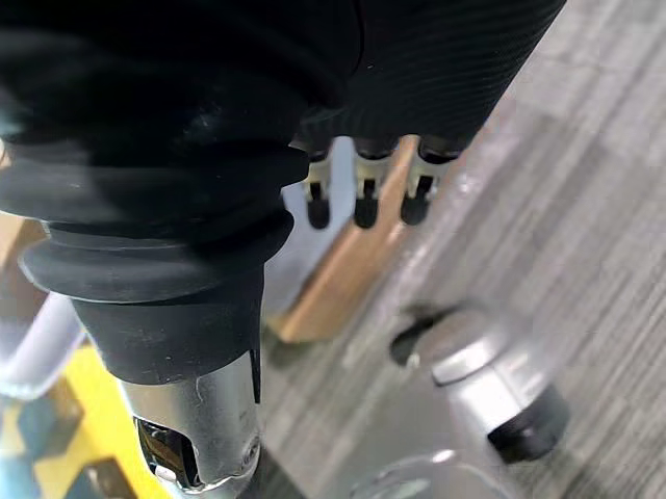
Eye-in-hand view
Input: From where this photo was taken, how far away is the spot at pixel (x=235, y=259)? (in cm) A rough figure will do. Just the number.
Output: 6
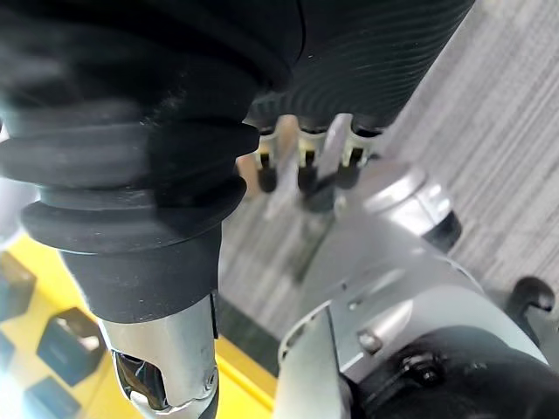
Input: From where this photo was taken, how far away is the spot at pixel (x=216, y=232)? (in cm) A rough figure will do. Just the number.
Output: 7
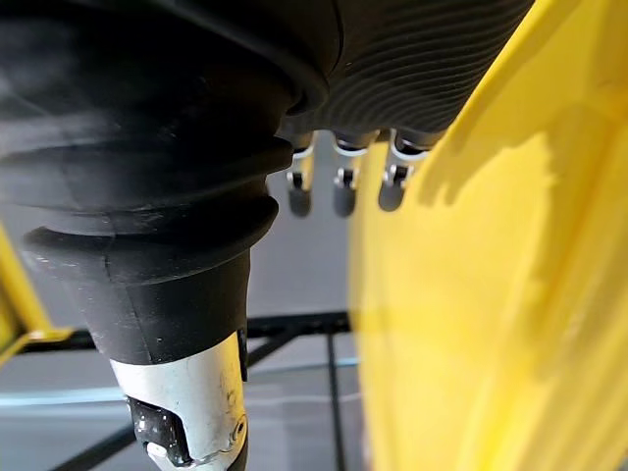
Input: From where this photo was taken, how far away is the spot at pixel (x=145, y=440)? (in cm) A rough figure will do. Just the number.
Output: 9
